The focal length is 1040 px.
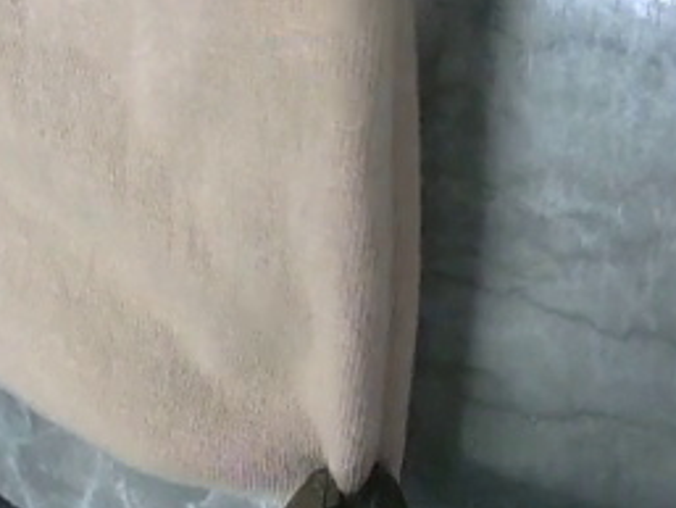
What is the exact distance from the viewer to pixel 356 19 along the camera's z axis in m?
0.112

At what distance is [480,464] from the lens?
0.136 metres

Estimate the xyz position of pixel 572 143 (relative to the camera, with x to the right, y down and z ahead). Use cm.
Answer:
(2.4, -1.1, 10.9)

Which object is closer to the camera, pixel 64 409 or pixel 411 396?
pixel 411 396

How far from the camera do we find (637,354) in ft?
0.371

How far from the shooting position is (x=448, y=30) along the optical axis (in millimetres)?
114

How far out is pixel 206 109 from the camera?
135 mm

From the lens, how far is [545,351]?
12.2 centimetres

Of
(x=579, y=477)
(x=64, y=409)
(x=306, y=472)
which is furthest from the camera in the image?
(x=64, y=409)

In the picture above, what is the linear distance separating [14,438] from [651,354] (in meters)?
0.166

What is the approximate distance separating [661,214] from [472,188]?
0.023 metres

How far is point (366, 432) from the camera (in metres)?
0.136

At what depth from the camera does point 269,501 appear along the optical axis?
174 mm

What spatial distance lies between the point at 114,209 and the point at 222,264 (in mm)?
23

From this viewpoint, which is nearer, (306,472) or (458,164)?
(458,164)

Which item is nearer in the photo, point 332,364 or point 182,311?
point 332,364

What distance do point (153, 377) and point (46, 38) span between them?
0.054 meters

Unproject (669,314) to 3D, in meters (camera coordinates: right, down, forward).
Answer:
(0.035, 0.006, 0.108)

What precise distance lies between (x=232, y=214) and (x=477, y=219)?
0.036 m

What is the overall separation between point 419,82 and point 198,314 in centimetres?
5.5

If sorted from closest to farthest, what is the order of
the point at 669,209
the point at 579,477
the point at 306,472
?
the point at 669,209 < the point at 579,477 < the point at 306,472

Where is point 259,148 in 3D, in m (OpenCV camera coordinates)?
(-0.010, -0.013, 0.131)

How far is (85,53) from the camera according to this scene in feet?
0.487
